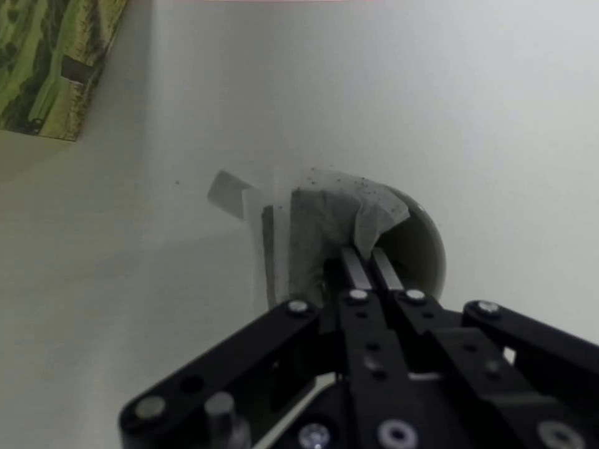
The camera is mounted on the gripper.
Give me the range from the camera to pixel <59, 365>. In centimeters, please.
29.5 cm

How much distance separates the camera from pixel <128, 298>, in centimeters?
29.1 cm

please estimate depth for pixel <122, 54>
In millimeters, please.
270 mm

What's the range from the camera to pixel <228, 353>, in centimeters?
10.2 cm

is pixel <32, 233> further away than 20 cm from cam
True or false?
true

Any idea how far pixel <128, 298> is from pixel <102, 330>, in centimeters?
2.8 cm

